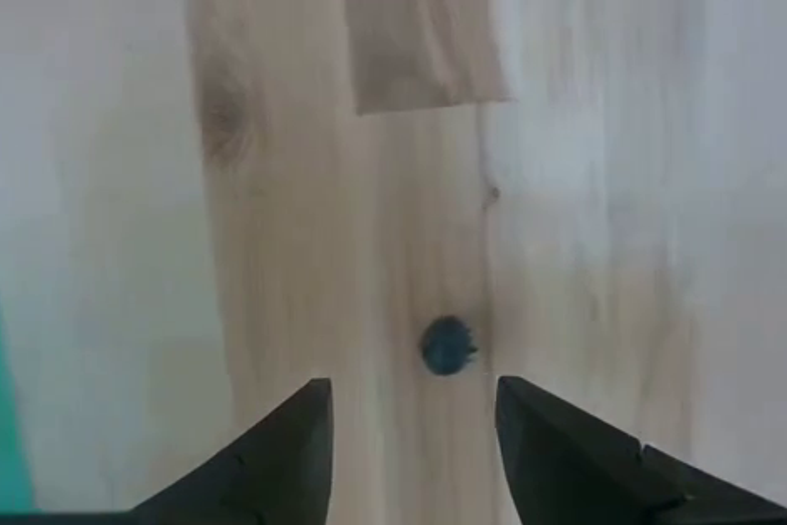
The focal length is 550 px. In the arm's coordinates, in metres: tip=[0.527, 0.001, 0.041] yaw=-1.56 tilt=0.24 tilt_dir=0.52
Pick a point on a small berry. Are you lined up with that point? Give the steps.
Small berry: at (446, 345)
Where the gripper would land: (420, 346)
Offset right in the picture ≈ 0.008 m
Offset up in the picture ≈ 0.001 m
Picture right, in the arm's axes = (cos(yaw), sin(yaw)) = (cos(-1.56), sin(-1.56)) = (0.011, -1.000)
Picture up, in the arm's axes = (-sin(yaw), cos(yaw)) = (1.000, 0.011)
Move = offset right × picture right + offset up × picture up = 0.008 × (0.011, -1.000) + 0.001 × (1.000, 0.011) = (0.001, -0.008) m
Target = tip + move = (0.527, 0.001) + (0.001, -0.008) = (0.528, -0.007) m
Length of the move = √(0.001² + (-0.008)²) = 0.008 m
Lined up (within 0.02 m)? 0.008 < 0.02, so yes
